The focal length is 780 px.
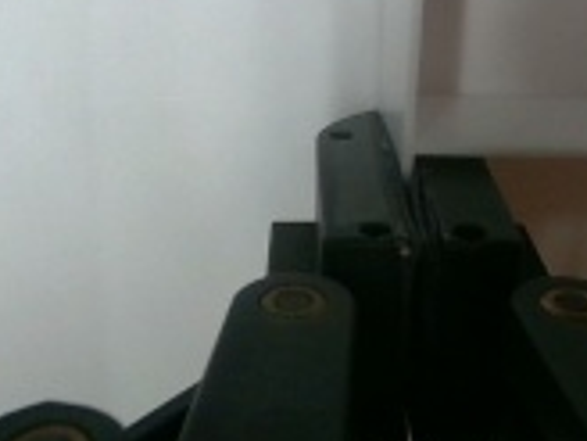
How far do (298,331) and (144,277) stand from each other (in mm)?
127

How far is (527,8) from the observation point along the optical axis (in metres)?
0.17

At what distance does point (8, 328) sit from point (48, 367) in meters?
0.01

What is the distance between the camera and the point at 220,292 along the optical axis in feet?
0.65

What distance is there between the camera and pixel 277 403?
6.8 centimetres

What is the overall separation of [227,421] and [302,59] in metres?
0.12

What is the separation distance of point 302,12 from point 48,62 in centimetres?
6.2

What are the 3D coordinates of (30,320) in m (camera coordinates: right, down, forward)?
(-0.068, 0.025, 0.206)

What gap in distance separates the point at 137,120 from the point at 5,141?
0.03m

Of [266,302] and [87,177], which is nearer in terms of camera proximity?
[266,302]

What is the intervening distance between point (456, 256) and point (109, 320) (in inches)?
5.33

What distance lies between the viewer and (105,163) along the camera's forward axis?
0.624ft

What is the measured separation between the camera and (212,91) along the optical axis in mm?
182

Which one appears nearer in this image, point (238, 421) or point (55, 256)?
point (238, 421)

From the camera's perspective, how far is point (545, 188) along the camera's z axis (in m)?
0.18

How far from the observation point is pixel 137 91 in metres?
0.18

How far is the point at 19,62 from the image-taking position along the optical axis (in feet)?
0.60

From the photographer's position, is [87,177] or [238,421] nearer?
[238,421]

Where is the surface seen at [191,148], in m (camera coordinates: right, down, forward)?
(-0.024, -0.018, 0.187)

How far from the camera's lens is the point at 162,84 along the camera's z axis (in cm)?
18.3

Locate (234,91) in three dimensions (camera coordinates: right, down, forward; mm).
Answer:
(-14, -31, 182)
